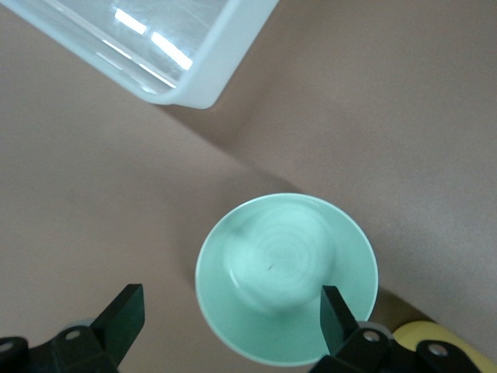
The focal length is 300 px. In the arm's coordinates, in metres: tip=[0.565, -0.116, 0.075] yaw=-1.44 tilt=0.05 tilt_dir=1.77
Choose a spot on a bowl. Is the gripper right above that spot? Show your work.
Bowl: at (283, 272)
Spot straight below the gripper: (243, 257)
Offset right in the image ≈ 0.032 m
Offset up in the image ≈ -0.012 m
Image right, in the arm's axes = (cos(yaw), sin(yaw)) = (cos(-1.44), sin(-1.44)) = (0.130, -0.991)
Image up, in the arm's axes = (-sin(yaw), cos(yaw)) = (0.991, 0.130)
Move = offset right × image right + offset up × image up = 0.032 × (0.130, -0.991) + (-0.012) × (0.991, 0.130) = (-0.008, -0.033) m
Goal = tip + move = (0.565, -0.116) + (-0.008, -0.033) = (0.557, -0.149) m
Length of the move = √((-0.008)² + (-0.033)²) = 0.034 m
Lined up (within 0.02 m)? 0.034 ≥ 0.02, so no
